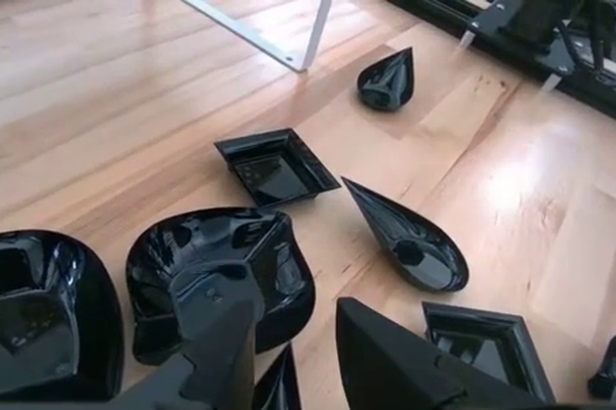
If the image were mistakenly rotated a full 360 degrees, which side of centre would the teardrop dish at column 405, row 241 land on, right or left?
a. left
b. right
b.
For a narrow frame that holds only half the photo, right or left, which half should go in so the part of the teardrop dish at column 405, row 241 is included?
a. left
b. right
b.
